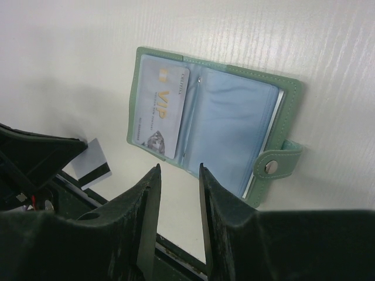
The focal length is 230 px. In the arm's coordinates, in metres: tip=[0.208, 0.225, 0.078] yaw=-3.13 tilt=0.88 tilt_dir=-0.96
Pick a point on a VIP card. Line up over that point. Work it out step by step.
VIP card: pixel (161, 111)
Going straight down, the gripper lands at: (219, 154)
Error right in the picture ≈ -0.061 m
Error up in the picture ≈ 0.036 m
Picture right, in the arm's axes = (cos(yaw), sin(yaw)) = (cos(-3.13), sin(-3.13)) = (-1.000, -0.012)
Picture up, in the arm's axes = (-sin(yaw), cos(yaw)) = (0.012, -1.000)
Move = error right × picture right + error up × picture up = -0.061 × (-1.000, -0.012) + 0.036 × (0.012, -1.000) = (0.061, -0.035) m
Target = tip + move = (0.208, 0.225) + (0.061, -0.035) = (0.269, 0.190) m
Distance to move = √(0.061² + (-0.035)²) = 0.070 m
Lined up already (within 0.02 m)? 0.070 ≥ 0.02, so no
